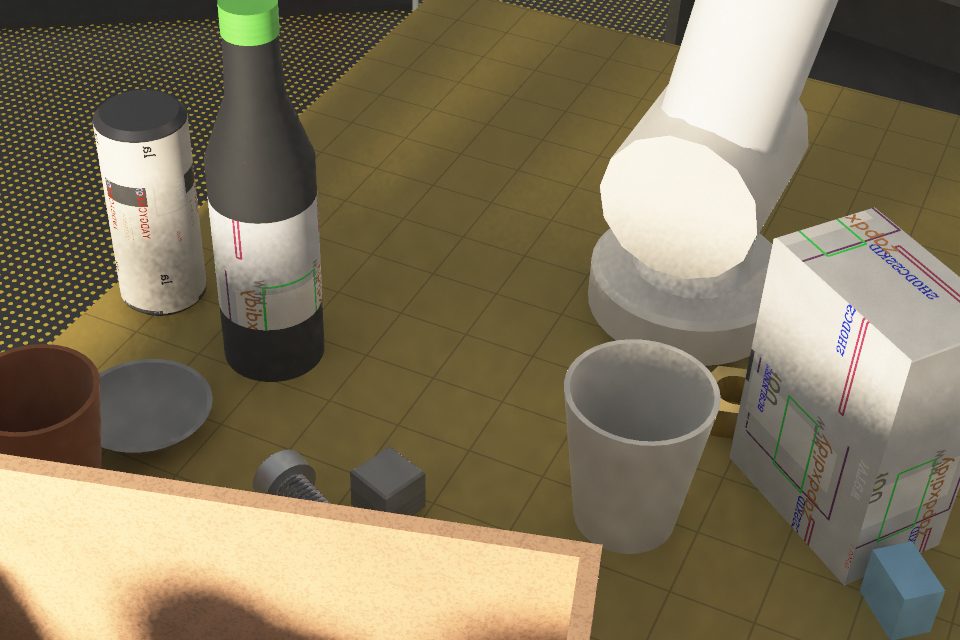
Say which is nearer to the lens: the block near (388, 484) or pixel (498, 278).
The block near (388, 484)
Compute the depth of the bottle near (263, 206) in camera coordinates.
0.764m
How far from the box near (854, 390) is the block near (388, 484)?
0.240m
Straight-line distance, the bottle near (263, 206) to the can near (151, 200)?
0.098m
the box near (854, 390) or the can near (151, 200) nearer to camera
The box
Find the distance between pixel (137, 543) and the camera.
0.566m
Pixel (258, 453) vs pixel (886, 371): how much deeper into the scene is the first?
0.141m
